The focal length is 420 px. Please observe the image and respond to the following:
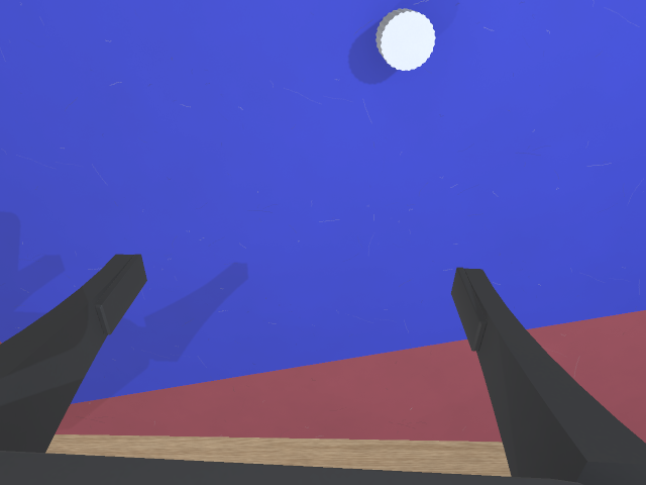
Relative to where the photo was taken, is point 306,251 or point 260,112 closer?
point 260,112

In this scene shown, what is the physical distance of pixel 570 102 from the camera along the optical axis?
0.781ft

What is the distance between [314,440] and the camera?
1.574 metres

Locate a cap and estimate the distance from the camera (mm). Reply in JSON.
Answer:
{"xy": [405, 38], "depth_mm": 201}

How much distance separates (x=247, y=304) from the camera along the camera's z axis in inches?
12.45

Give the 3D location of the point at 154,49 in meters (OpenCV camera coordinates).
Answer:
(-0.089, -0.103, 0.225)

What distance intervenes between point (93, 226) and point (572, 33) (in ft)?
1.002

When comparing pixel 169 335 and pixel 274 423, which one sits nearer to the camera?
pixel 169 335

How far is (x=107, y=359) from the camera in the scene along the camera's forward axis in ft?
1.139

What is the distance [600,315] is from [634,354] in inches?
2.31

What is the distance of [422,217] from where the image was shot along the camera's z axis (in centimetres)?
27.7

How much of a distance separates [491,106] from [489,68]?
0.021 m

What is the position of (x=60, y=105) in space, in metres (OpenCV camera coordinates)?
(-0.149, -0.078, 0.241)

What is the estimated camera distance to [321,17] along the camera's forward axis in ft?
0.711

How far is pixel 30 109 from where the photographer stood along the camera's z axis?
0.794 ft

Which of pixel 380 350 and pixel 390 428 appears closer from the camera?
pixel 380 350

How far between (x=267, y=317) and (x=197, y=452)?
1556mm

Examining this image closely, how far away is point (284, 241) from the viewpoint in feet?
0.943
